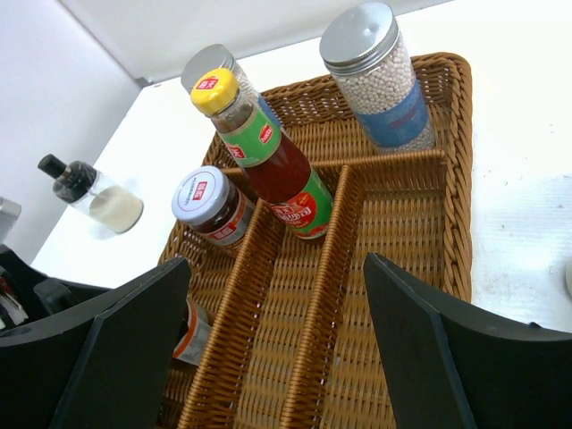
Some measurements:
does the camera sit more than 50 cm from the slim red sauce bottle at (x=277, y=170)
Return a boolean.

false

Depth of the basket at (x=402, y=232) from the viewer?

Close to 32 cm.

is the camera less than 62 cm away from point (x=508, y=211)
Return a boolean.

true

